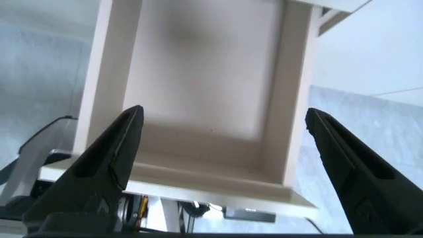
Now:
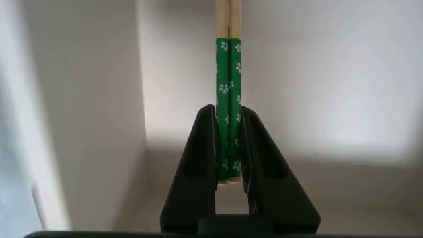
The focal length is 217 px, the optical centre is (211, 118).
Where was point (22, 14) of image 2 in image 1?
[109, 34]
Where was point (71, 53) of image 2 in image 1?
[113, 50]
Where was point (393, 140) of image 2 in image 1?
[248, 127]
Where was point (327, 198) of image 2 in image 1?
[218, 159]
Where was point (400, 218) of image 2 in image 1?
[252, 168]
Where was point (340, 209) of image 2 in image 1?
[223, 164]
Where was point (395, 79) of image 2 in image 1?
[246, 97]
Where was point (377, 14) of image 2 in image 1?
[237, 69]
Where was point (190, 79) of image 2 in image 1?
[152, 83]
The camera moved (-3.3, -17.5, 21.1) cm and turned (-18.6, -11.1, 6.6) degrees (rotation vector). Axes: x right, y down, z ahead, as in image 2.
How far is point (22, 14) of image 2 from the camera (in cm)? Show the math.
In image 1: (109, 34)
Lens distortion: small
With the camera's turn undone = (109, 34) rotated by (18.6, 11.1, -6.6) degrees = (129, -38)
Parallax in x = 129 - 22 = 107 px
Pixels from centre = 129 - 211 = -82 px
Depth = (focal length * move right - pixels from centre * move ahead) / parallax = (217 * (-3.3) - (-82) * 21.1) / 107 = (-716.1 - (-1730.2)) / 107 = 1014.1 / 107 = 9.5 cm
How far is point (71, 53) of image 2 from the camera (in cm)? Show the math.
In image 1: (113, 50)
Lens distortion: small
With the camera's turn undone = (113, 50) rotated by (18.6, 11.1, -6.6) degrees = (137, -19)
Parallax in y = -19 - 53 = -72 px
Pixels from centre = -19 - 118 = -137 px
Depth = (focal length * move down - pixels from centre * move ahead) / parallax = (217 * (-17.5) - (-137) * 21.1) / (-72) = (-3797.5 - (-2890.7)) / (-72) = -906.8 / (-72) = 12.6 cm
